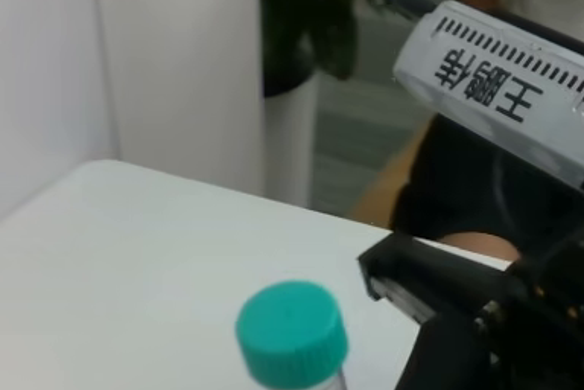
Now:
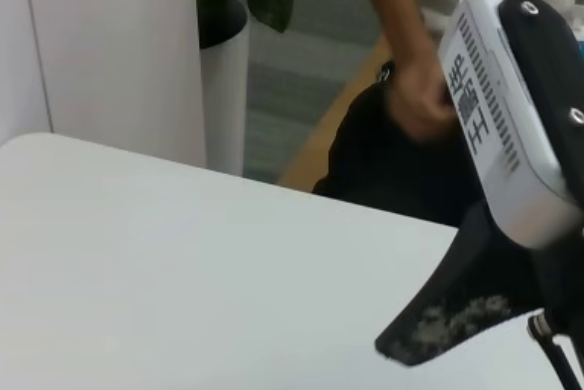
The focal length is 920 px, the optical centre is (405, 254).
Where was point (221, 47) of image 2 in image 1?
[286, 96]
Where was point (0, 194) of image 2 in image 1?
[70, 208]
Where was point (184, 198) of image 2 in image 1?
[223, 216]
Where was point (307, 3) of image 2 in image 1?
[380, 56]
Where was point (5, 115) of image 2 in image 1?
[78, 142]
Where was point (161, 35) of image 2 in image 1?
[221, 80]
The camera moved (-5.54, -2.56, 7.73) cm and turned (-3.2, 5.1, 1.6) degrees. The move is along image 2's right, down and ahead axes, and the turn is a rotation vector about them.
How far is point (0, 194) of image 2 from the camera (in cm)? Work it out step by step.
Match in image 1: (70, 208)
Lens distortion: small
Without the rotation = (70, 208) rotated by (3.2, -5.1, -1.6) degrees = (-30, 165)
Parallax in x = -30 - 0 = -30 px
Pixels from centre = -30 - 405 = -435 px
Depth = (focal length · move right - pixels from centre · move ahead) / parallax = (920 · (-5.54) - (-435) · 7.73) / (-30) = (-5096.8 - (-3362.55)) / (-30) = -1734.25 / (-30) = 57.8 cm
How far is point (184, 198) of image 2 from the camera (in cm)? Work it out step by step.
Match in image 1: (223, 216)
Lens distortion: small
Without the rotation = (223, 216) rotated by (3.2, -5.1, -1.6) degrees = (134, 169)
Parallax in x = 134 - 184 = -50 px
Pixels from centre = 134 - 405 = -271 px
Depth = (focal length · move right - pixels from centre · move ahead) / parallax = (920 · (-5.54) - (-271) · 7.73) / (-50) = (-5096.8 - (-2094.83)) / (-50) = -3001.97 / (-50) = 60.0 cm
